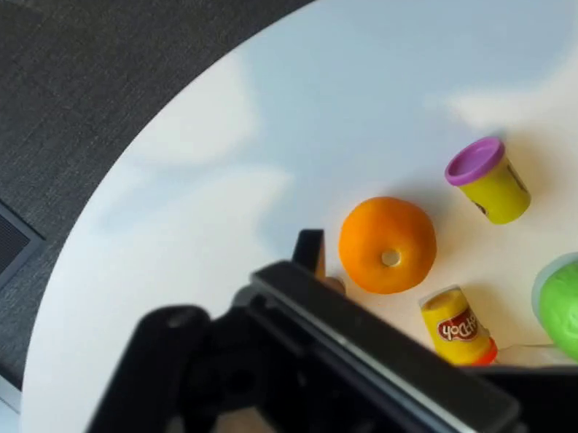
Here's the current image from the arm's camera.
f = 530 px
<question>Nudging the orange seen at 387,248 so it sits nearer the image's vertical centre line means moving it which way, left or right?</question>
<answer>left</answer>
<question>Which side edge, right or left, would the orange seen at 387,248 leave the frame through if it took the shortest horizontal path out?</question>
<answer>right</answer>
